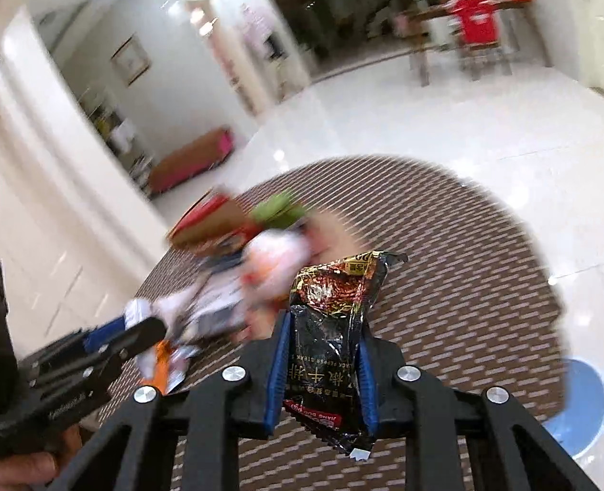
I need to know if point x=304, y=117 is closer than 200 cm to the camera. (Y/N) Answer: N.
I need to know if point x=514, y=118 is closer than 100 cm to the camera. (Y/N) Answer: N.
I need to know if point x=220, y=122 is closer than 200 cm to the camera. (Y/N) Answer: N.
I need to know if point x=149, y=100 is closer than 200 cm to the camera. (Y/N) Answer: N.
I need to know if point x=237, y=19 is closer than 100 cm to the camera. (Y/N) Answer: N.
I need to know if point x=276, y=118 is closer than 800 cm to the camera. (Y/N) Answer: Y.
